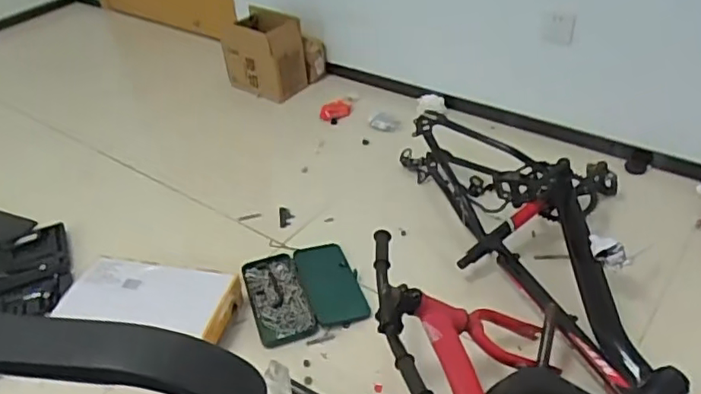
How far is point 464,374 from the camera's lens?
1043 millimetres

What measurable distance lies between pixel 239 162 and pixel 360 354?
0.728 metres

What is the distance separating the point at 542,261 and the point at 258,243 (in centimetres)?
68.7

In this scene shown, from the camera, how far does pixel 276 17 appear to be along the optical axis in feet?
6.428

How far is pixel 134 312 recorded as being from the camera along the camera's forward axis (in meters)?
1.276

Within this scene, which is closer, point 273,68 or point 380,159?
point 380,159

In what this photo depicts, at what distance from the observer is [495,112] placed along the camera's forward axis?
6.029ft

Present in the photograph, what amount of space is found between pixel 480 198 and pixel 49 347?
1.268m

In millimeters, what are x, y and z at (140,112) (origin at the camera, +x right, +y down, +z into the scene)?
(-670, -270, 1900)

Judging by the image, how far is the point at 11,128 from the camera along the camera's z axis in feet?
6.592

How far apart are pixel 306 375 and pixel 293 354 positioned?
0.196 ft

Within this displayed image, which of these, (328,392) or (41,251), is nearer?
(328,392)

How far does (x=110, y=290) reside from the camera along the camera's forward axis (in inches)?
50.82

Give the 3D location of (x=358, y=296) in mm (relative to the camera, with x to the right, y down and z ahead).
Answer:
(18, 223, 1341)

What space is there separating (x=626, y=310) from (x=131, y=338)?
43.82 inches

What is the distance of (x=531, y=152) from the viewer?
68.33 inches

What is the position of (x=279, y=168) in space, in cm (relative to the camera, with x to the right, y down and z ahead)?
(-20.5, -8.2, 171.6)

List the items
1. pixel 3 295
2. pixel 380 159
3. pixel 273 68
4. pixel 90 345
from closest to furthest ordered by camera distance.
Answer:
pixel 90 345 < pixel 3 295 < pixel 380 159 < pixel 273 68

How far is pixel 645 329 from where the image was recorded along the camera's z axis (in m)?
1.216

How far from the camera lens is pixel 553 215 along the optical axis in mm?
1397

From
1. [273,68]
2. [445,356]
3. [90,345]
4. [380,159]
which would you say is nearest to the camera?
[90,345]

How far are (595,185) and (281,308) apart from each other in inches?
33.03

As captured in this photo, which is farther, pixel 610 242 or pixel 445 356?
pixel 610 242
